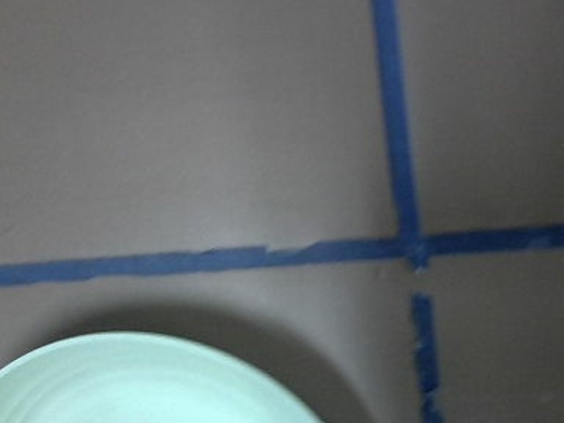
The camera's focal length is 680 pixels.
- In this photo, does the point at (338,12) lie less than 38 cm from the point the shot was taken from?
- Yes
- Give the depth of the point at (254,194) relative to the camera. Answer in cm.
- 29 cm
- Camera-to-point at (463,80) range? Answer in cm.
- 27 cm
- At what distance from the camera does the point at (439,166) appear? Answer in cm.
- 28 cm
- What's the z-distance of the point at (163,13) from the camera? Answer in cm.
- 29 cm
